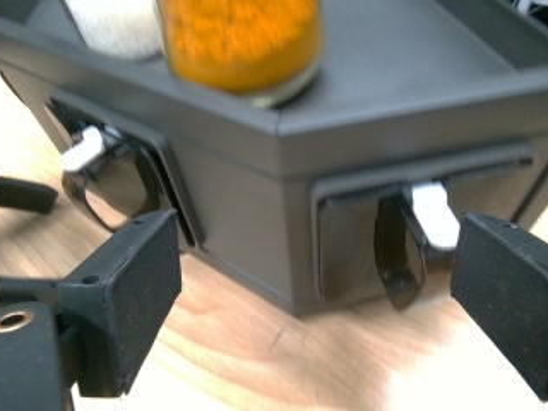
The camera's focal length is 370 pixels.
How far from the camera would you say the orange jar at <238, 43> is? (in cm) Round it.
Approximately 13 cm
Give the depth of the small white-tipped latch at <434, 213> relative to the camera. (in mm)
Approximately 113 mm
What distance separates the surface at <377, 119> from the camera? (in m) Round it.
Approximately 0.11 m
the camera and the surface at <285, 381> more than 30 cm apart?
Nope
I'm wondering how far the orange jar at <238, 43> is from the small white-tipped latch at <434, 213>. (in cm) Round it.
Approximately 9 cm
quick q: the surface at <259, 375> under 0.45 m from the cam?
Yep
